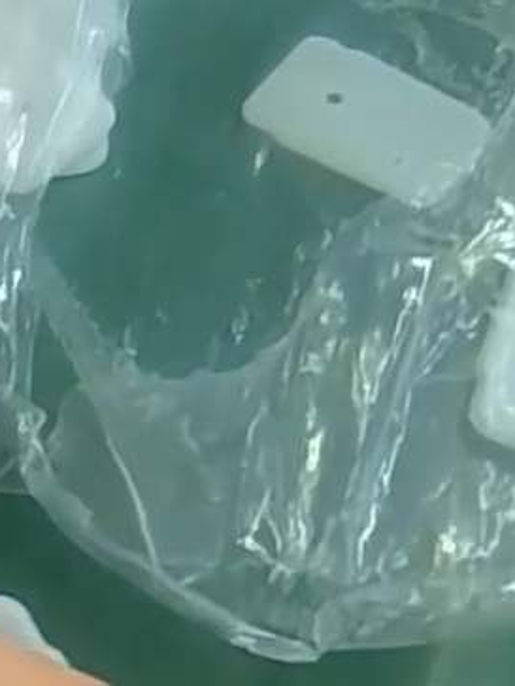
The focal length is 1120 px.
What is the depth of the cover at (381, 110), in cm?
33.6
